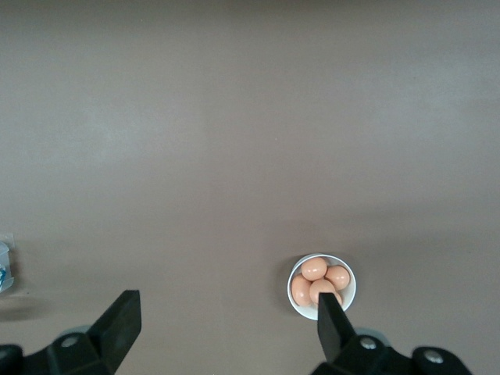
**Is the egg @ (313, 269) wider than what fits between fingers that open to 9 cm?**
no

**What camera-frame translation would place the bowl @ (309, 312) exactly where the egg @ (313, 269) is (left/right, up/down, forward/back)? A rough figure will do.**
0 cm right, 8 cm up, 1 cm back

